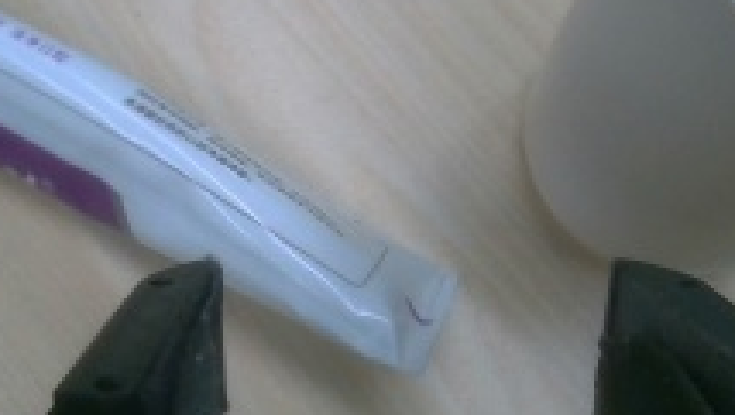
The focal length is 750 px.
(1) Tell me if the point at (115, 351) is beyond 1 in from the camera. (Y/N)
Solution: Y.
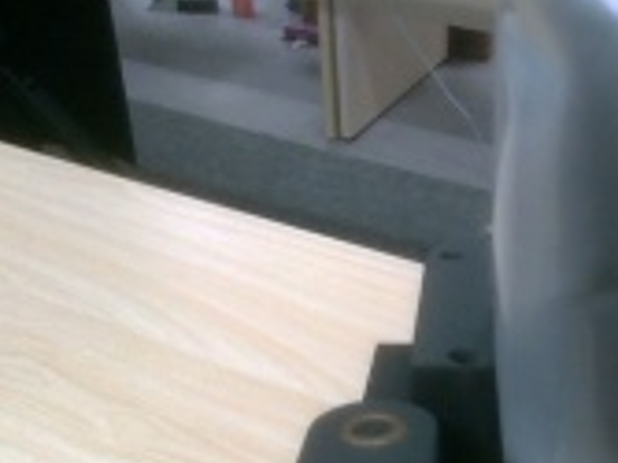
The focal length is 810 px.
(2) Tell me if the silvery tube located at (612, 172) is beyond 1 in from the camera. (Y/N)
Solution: Y.
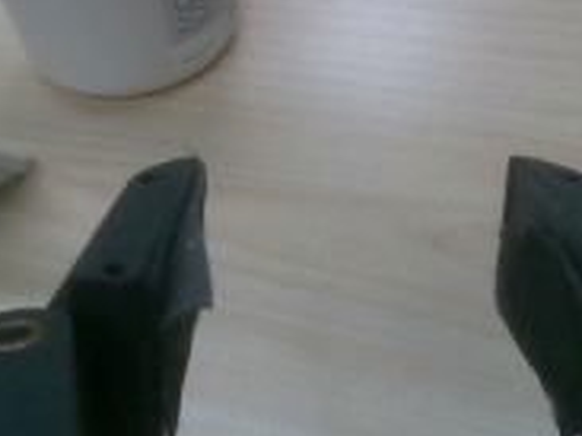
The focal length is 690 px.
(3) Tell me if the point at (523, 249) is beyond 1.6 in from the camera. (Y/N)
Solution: Y.
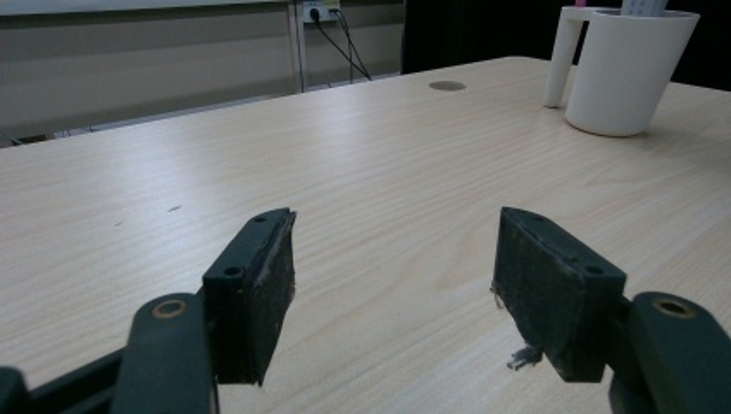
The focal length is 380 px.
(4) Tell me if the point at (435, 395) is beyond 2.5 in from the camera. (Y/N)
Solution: Y.
